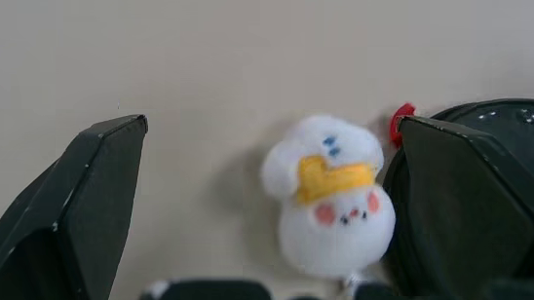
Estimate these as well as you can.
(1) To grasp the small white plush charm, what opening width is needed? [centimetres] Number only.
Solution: 4.7
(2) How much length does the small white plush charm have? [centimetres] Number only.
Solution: 7.8
